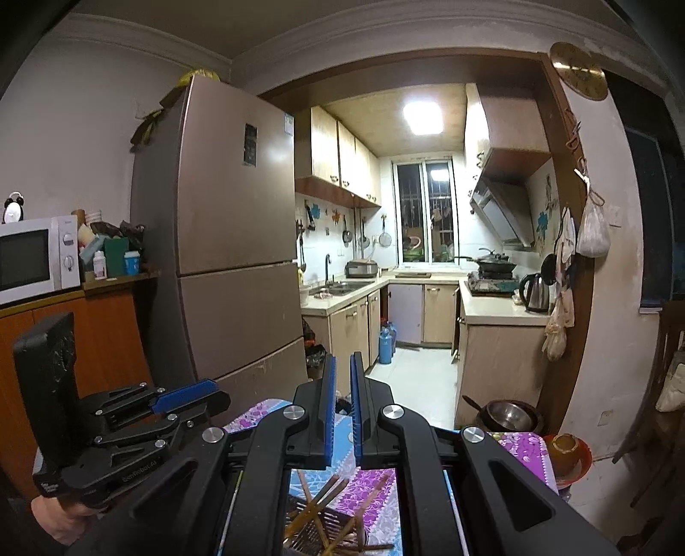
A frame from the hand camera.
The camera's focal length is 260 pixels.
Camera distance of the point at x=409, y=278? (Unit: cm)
275.6 cm
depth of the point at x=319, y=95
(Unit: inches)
48.3 in
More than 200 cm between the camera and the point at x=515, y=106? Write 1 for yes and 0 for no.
0
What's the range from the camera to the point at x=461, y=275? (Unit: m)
2.635 m
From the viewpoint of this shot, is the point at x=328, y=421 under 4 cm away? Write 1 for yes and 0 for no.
0
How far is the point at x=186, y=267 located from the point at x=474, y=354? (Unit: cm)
137.6 cm
